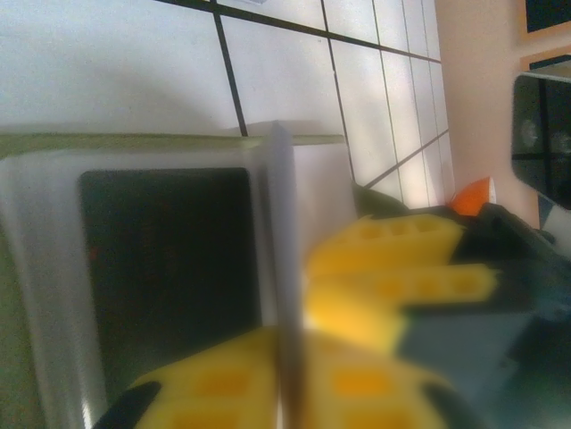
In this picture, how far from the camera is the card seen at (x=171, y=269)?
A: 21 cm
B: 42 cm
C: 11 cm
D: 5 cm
C: 11 cm

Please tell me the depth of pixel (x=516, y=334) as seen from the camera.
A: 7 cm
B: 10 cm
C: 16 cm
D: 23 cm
B: 10 cm

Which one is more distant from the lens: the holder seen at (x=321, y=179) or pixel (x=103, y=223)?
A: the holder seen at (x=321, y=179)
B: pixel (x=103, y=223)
A: the holder seen at (x=321, y=179)

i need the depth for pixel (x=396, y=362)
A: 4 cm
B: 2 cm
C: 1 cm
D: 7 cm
D: 7 cm

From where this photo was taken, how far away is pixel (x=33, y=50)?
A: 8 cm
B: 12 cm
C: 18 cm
A: 8 cm

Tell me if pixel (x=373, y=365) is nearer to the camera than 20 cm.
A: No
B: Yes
B: Yes

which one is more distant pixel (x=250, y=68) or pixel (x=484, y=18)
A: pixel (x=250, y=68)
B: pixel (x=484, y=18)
B: pixel (x=484, y=18)

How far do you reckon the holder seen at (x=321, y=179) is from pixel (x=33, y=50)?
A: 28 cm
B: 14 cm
B: 14 cm

